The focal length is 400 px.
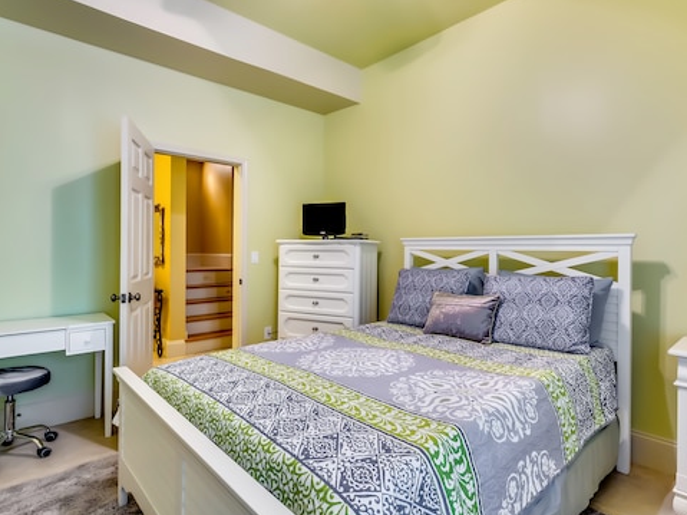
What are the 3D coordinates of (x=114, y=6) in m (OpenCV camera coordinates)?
(-1.44, -1.58, 2.61)

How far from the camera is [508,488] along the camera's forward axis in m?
1.28

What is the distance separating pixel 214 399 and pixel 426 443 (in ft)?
2.61

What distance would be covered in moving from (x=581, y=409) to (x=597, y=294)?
75cm

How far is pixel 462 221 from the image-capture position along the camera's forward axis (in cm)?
319

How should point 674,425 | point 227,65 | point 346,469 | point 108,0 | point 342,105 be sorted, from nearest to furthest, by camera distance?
1. point 346,469
2. point 674,425
3. point 108,0
4. point 227,65
5. point 342,105

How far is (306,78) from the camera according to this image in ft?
11.8

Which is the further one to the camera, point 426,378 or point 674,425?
point 674,425

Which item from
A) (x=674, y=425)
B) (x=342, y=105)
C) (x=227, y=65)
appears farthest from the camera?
(x=342, y=105)

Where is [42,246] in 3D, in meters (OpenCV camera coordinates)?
(-2.07, -0.08, 2.91)

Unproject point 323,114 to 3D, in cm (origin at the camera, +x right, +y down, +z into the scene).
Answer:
(-21, -157, 442)

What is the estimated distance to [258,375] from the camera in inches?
67.2

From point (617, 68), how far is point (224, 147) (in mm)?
3072

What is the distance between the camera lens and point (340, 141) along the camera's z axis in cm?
426

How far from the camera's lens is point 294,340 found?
7.68ft

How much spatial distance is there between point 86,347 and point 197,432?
5.97 feet

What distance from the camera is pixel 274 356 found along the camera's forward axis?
79.4 inches

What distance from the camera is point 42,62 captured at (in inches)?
113

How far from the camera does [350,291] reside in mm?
3379

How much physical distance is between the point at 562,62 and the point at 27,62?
358cm

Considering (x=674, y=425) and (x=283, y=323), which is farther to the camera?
(x=283, y=323)

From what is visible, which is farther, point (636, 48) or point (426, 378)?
point (636, 48)

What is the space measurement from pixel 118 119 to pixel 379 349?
2655 millimetres
